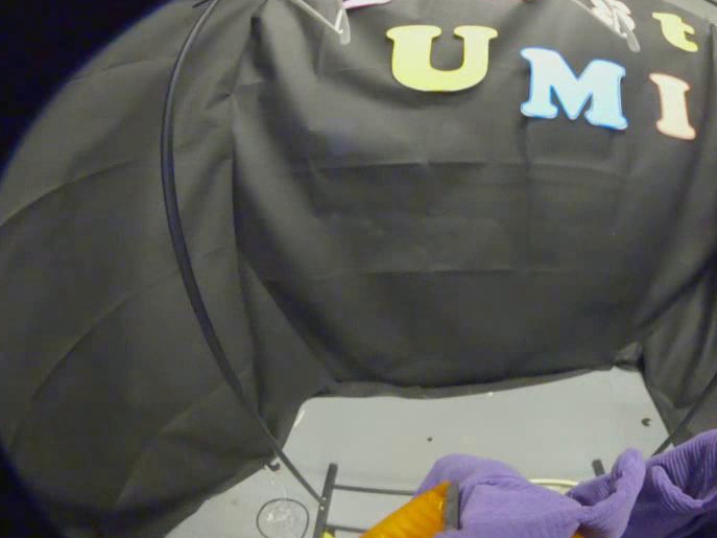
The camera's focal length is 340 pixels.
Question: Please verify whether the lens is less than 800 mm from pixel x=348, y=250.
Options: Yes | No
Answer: No

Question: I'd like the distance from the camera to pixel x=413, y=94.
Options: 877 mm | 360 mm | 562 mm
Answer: 877 mm

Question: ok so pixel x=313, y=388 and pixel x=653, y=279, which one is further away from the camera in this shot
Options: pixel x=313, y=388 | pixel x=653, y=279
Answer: pixel x=313, y=388

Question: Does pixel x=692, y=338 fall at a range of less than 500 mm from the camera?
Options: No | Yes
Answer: No

